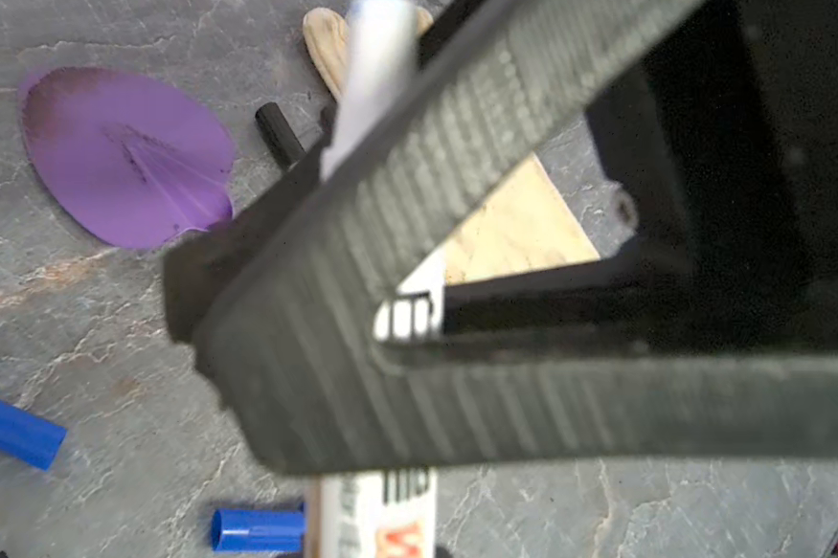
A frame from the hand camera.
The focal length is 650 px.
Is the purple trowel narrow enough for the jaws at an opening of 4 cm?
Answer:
No
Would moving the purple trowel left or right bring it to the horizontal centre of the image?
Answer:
Right
